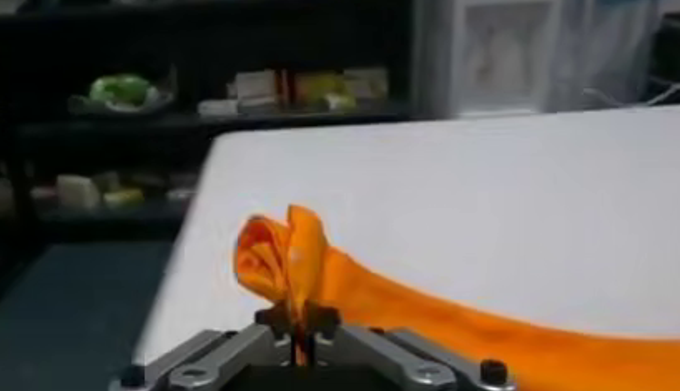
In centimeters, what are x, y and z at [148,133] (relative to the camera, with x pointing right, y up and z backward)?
(-72.7, 23.3, -199.4)

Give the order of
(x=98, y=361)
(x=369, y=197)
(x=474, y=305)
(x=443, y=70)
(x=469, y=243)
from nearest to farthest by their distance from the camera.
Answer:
(x=474, y=305)
(x=469, y=243)
(x=369, y=197)
(x=98, y=361)
(x=443, y=70)

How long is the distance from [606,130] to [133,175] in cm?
173.5

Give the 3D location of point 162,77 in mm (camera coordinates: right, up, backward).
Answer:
(-658, 435, -1940)

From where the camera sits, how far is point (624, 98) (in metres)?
2.103

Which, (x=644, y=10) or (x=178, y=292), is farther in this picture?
(x=644, y=10)

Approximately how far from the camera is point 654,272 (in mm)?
404

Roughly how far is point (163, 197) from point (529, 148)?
5.428ft

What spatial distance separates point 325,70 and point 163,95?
0.583 metres

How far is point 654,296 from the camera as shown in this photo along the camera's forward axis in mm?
379

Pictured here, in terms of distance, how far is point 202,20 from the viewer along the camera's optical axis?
1874mm

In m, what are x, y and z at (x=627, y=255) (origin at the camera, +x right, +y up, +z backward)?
(0.205, -0.043, -0.423)

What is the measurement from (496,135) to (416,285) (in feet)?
0.989

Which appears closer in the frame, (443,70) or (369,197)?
(369,197)

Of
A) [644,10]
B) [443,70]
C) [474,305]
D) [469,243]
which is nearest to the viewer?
[474,305]

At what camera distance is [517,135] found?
0.635 meters

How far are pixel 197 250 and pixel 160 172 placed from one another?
1.719 metres

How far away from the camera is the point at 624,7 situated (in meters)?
1.974

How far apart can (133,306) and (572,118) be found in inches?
55.88

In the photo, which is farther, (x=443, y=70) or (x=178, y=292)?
(x=443, y=70)

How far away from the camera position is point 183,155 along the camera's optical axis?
2.075 meters

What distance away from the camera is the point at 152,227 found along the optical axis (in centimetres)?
208.6

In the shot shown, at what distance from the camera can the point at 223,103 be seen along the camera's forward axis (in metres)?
1.804
